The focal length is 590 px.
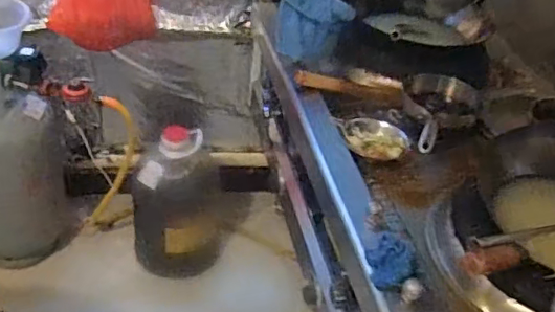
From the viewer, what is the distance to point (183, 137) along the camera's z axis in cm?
165.0

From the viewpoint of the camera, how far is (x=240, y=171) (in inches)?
85.73

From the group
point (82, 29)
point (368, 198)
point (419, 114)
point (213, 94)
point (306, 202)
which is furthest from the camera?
point (213, 94)

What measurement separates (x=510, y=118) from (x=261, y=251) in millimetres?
869

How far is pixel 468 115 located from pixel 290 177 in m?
0.444

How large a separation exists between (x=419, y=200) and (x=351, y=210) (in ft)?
0.587

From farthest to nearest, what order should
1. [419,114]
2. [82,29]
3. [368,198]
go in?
[82,29], [419,114], [368,198]

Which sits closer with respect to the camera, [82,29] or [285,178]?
[285,178]

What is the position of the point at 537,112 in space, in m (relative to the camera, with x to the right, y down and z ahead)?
(0.589, -0.098, 1.334)

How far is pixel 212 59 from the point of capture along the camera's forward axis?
193.9 cm

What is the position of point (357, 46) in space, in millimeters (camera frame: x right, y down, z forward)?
(209, -285, 1535)

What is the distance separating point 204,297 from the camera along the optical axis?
5.890 feet

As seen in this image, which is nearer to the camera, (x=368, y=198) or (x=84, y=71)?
(x=368, y=198)

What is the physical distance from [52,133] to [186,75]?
18.55 inches

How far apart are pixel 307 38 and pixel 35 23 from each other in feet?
2.627

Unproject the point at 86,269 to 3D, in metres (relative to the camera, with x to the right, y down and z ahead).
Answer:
(-0.610, 0.363, 1.881)

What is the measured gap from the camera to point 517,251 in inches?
32.40

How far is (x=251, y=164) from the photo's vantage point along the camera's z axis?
2.077 m

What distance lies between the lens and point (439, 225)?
3.475 ft

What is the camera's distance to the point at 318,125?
1212 mm

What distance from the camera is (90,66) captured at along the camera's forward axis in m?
1.826

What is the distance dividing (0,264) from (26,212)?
228mm

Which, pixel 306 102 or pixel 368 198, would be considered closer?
pixel 368 198
